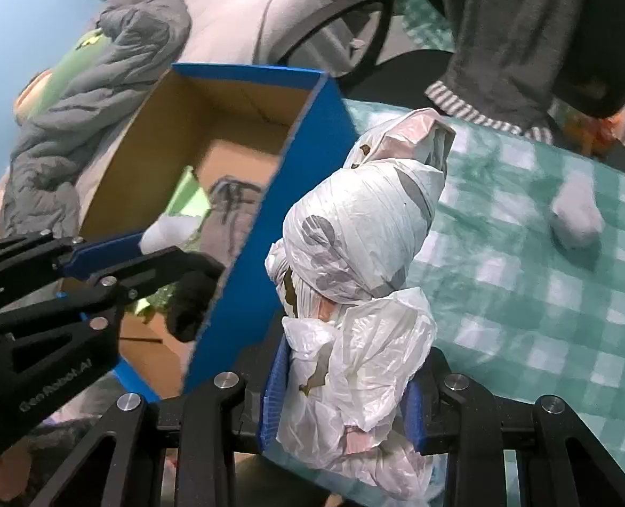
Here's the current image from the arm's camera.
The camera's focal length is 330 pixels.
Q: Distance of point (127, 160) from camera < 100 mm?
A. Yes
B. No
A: B
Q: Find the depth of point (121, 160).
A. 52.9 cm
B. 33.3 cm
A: B
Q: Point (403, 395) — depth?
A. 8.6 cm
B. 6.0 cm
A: A
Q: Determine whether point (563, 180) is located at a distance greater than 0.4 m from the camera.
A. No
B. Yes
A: A
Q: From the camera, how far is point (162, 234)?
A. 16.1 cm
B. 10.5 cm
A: A
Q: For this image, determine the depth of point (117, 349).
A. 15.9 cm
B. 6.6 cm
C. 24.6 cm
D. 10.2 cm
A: D
